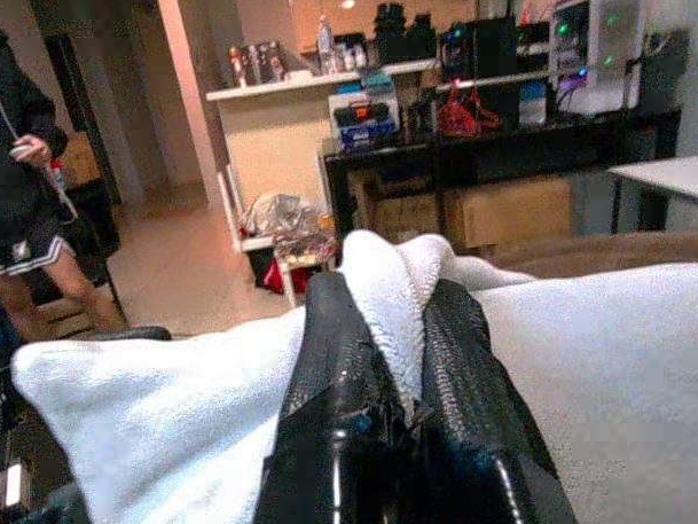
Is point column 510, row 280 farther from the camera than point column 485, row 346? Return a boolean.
True

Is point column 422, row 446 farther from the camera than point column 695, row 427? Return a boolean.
False

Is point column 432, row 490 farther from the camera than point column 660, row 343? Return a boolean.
False

